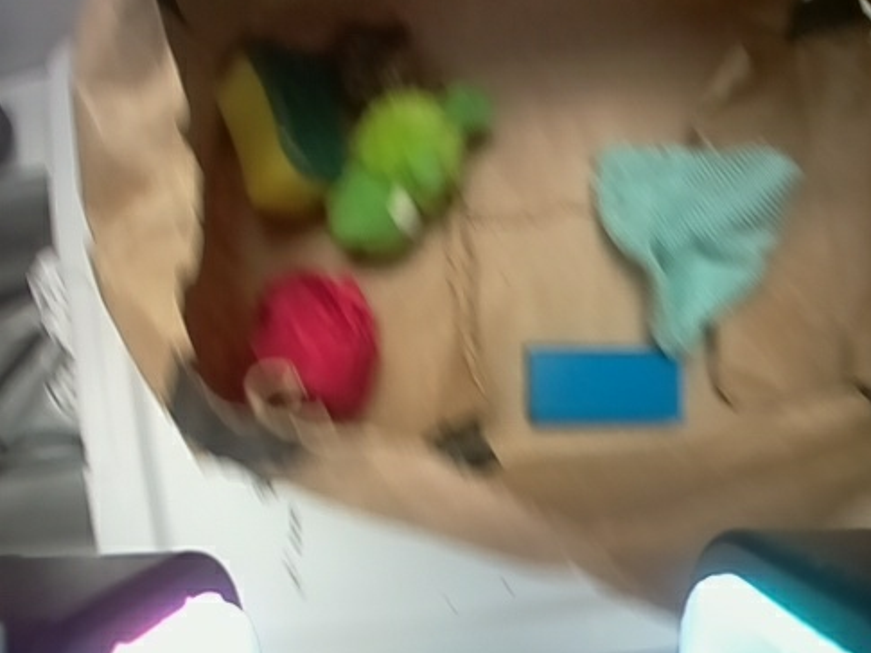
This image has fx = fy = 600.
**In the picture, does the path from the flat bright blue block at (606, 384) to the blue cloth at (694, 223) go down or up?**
Up.

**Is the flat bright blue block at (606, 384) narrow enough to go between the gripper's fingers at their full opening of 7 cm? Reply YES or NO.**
YES.

